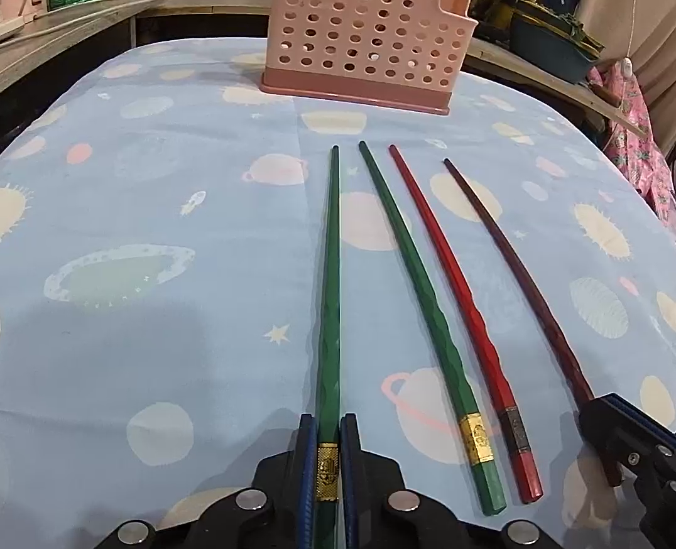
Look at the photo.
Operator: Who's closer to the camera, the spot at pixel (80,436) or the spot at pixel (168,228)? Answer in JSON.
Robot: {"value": "spot at pixel (80,436)"}
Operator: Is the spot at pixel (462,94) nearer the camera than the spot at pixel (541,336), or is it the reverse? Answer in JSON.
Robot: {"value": "spot at pixel (541,336)"}
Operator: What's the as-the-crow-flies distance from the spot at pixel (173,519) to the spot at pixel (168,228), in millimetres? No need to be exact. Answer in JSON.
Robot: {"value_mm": 137}
